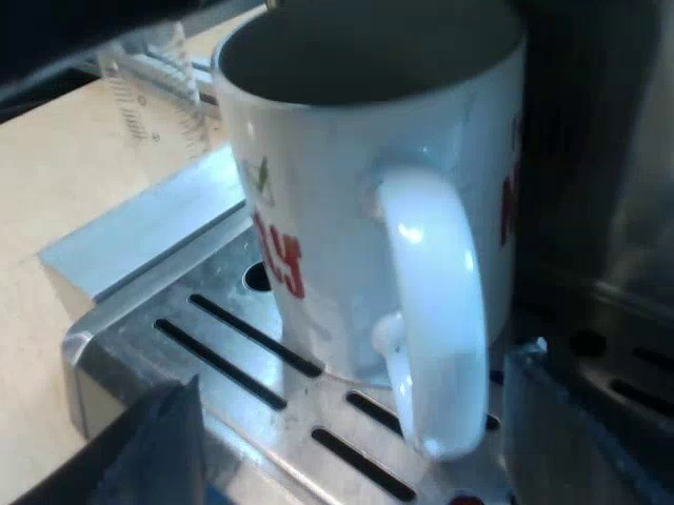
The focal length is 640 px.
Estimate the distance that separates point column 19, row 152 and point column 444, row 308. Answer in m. 0.448
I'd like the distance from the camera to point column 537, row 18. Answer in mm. 176
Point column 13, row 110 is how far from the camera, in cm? 53.7
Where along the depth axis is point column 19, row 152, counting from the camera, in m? 0.476
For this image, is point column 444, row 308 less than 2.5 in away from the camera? No.
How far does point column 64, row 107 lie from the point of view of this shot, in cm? 52.8
